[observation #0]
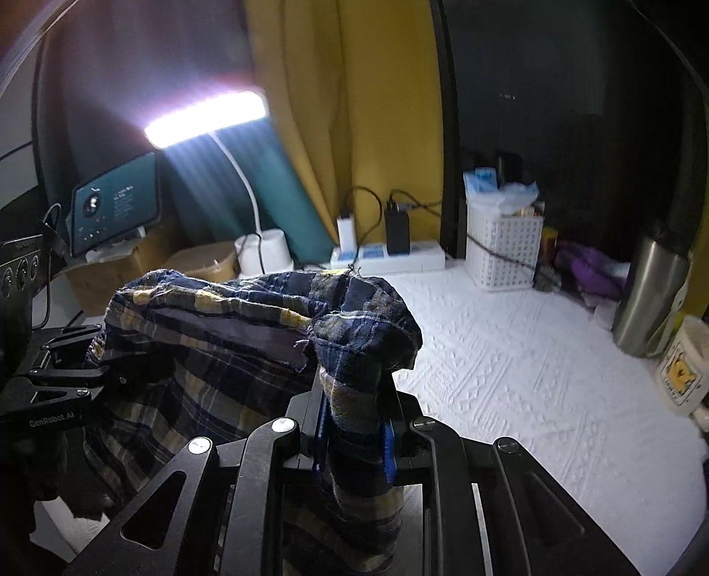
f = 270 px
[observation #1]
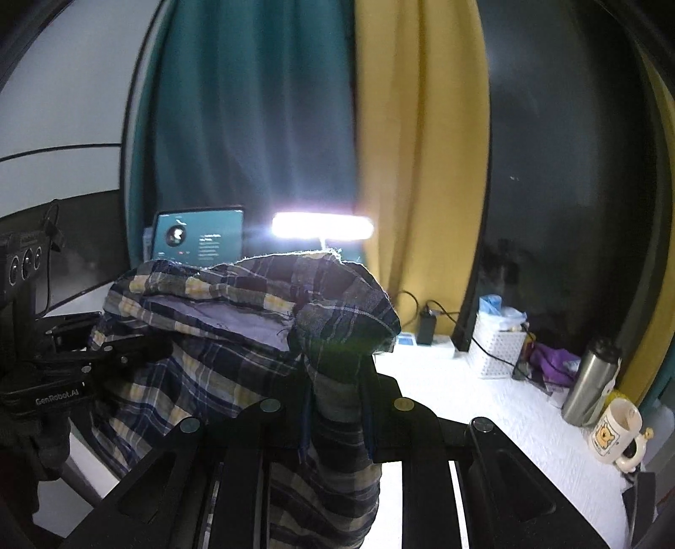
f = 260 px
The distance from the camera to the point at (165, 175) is 0.565 meters.
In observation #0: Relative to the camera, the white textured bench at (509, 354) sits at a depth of 0.264 meters.
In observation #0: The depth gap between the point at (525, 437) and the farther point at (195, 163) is 0.186 meters.
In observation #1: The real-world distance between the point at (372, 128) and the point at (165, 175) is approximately 0.576 meters.
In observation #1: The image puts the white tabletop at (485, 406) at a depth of 0.387 meters.
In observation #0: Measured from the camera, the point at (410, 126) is 0.321 meters away.
